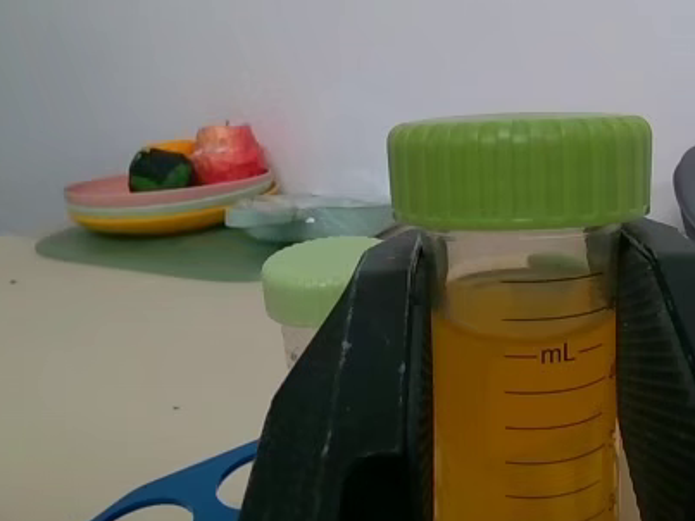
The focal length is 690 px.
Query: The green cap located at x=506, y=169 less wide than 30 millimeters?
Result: yes
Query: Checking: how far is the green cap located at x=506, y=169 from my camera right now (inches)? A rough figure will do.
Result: 3 inches
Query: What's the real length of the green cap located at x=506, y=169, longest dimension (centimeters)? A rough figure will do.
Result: 3 centimeters
